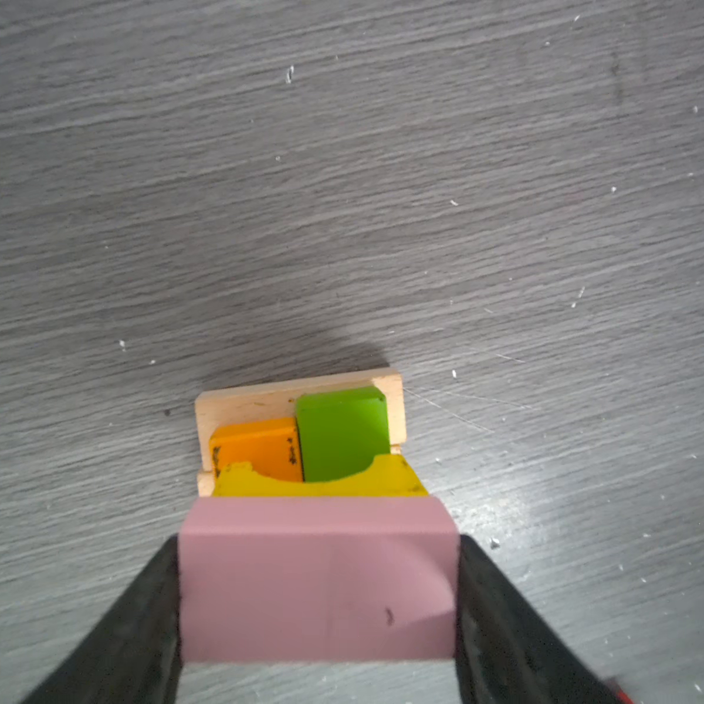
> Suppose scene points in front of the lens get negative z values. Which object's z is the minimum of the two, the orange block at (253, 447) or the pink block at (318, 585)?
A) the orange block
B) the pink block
A)
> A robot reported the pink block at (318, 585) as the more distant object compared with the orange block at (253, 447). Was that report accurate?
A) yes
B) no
B)
